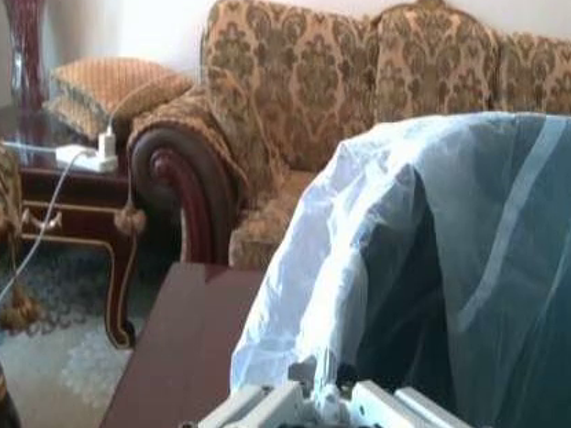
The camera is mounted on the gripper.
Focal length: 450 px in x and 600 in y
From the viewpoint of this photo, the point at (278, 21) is 1.9 meters away.
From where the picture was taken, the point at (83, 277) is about 2.0 meters away.
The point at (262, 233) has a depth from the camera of 1.4 meters.
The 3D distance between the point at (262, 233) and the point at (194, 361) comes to 0.7 meters.
